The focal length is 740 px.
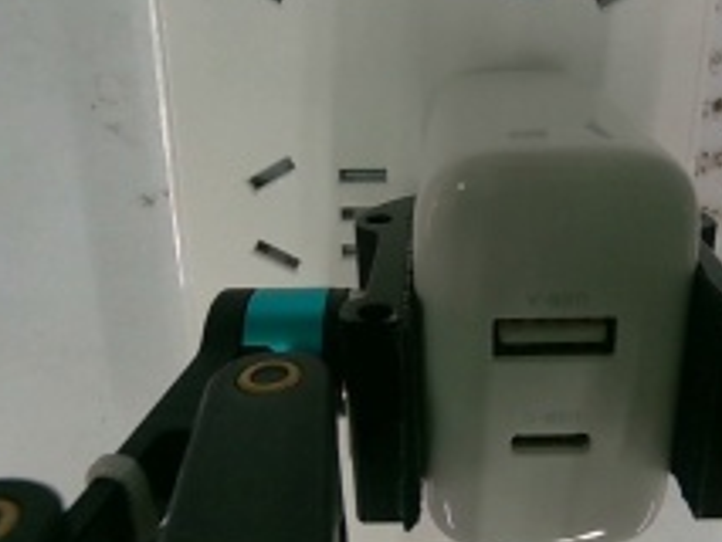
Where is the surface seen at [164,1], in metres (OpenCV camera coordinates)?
(-0.028, -0.040, 0.112)

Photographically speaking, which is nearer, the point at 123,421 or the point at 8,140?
the point at 8,140

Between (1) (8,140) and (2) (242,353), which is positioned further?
(1) (8,140)

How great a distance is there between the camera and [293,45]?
0.113m

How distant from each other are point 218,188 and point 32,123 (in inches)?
1.86

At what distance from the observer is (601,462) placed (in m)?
0.087

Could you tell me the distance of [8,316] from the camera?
0.160 meters

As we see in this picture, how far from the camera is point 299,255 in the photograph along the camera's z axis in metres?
0.125

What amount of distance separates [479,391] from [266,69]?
0.061 meters

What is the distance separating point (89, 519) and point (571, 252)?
53 mm

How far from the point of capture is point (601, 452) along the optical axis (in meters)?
0.087

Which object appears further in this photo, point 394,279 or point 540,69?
point 540,69

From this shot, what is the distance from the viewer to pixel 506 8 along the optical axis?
0.363 feet

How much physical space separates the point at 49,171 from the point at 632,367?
0.116 m

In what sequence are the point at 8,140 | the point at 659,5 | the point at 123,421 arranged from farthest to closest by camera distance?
1. the point at 123,421
2. the point at 8,140
3. the point at 659,5

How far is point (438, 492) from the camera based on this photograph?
9.1cm

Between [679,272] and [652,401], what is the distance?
16 mm

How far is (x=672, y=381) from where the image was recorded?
0.084m

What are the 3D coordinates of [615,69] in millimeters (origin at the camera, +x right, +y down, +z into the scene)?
(41, -32, 114)

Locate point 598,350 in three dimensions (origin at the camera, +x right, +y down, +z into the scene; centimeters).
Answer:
(2.7, 0.9, 8.2)

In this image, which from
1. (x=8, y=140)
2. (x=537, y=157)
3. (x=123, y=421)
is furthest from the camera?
(x=123, y=421)

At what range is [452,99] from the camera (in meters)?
0.105
